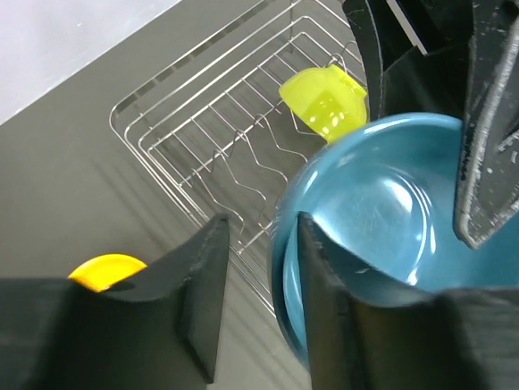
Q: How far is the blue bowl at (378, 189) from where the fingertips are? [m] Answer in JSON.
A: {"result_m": 0.057}
